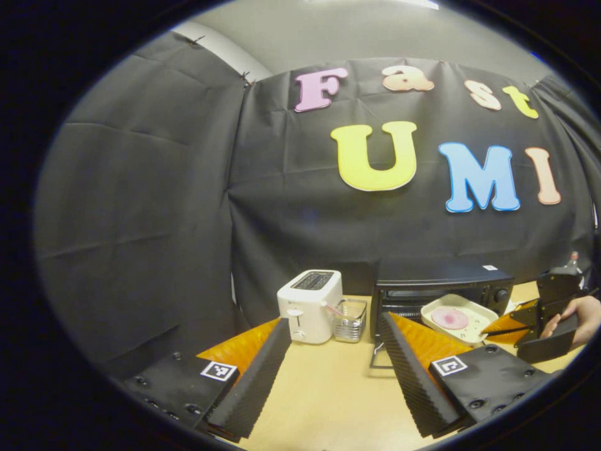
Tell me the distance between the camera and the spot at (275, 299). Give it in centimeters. It's 89.8 centimeters away.
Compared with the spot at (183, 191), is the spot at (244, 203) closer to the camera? no
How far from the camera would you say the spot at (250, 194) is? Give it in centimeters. 90.3 centimeters.
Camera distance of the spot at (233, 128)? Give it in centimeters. About 94.6 centimeters.
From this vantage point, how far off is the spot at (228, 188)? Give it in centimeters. Approximately 93.3 centimeters.
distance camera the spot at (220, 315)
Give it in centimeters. Looks like 73.8 centimeters.
